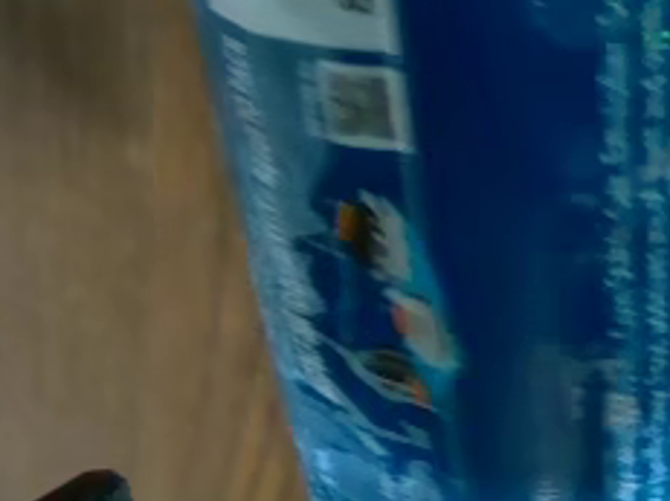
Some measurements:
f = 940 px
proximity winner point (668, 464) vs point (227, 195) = point (668, 464)
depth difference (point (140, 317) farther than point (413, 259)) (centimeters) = 7.9
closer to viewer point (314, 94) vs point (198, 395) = point (314, 94)
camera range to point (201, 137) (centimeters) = 12.3
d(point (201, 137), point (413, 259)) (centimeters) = 6.2
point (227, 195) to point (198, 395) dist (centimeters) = 3.9
